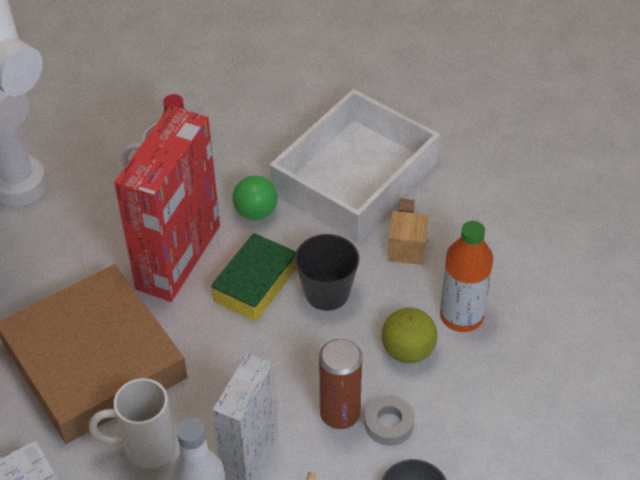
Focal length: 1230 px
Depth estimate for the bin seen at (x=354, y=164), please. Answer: 6.2 feet
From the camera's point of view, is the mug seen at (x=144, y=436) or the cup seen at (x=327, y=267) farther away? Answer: the cup
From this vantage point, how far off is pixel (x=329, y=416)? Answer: 5.1 feet
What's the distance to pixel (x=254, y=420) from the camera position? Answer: 4.8 feet
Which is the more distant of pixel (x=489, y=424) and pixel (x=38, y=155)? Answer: pixel (x=38, y=155)
